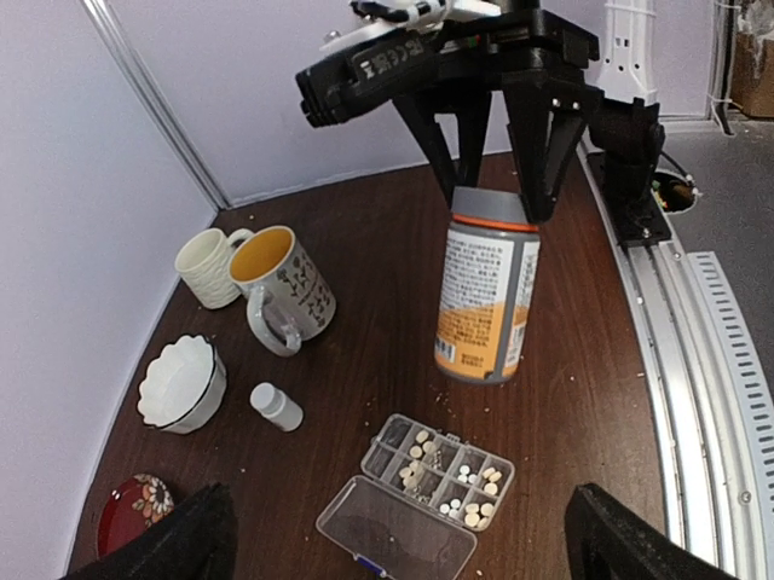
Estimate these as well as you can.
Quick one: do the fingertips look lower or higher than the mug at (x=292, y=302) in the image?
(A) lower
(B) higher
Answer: (A) lower
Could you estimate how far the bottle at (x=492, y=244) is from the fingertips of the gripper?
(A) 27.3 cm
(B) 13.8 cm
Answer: (B) 13.8 cm
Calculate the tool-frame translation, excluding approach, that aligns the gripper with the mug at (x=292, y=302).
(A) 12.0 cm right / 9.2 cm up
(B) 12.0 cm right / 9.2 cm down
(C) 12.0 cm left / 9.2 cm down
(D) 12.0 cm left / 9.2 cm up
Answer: (C) 12.0 cm left / 9.2 cm down
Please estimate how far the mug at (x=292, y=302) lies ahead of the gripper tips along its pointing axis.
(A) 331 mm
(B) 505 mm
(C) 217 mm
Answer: (A) 331 mm
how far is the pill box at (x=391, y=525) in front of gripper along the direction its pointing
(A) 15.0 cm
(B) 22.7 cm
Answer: (A) 15.0 cm
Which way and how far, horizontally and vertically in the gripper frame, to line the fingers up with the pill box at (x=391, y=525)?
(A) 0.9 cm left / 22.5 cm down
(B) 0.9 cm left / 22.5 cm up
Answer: (A) 0.9 cm left / 22.5 cm down
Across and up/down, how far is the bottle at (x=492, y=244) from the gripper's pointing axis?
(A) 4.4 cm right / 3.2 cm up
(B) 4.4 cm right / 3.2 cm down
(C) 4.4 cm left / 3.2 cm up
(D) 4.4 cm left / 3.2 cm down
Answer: (A) 4.4 cm right / 3.2 cm up
